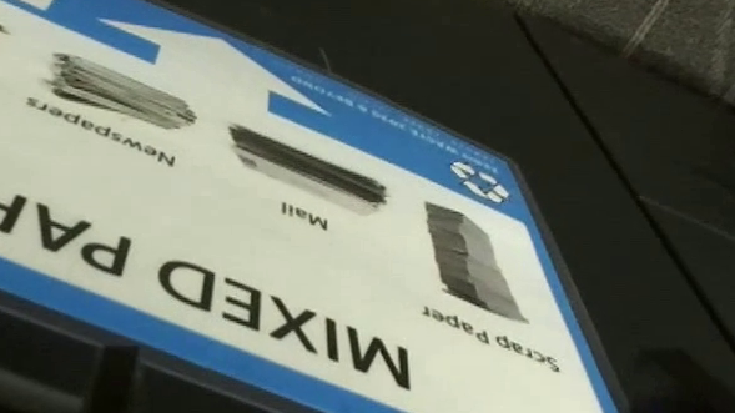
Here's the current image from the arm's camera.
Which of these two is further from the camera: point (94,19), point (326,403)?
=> point (94,19)
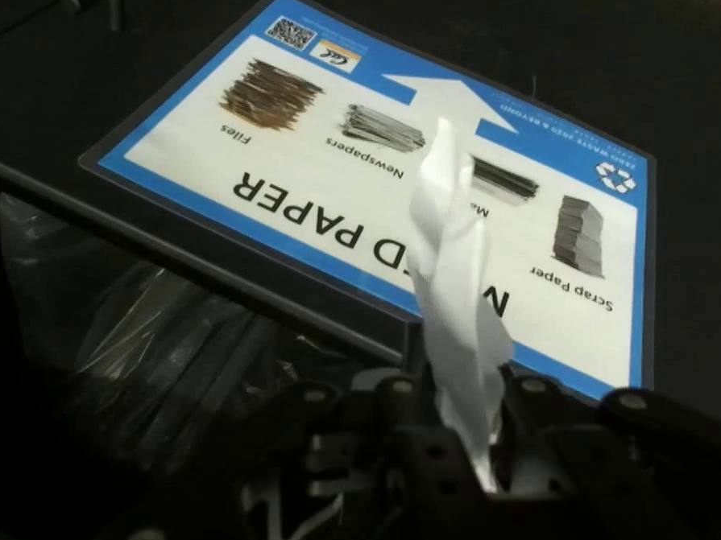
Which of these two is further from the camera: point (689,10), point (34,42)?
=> point (689,10)
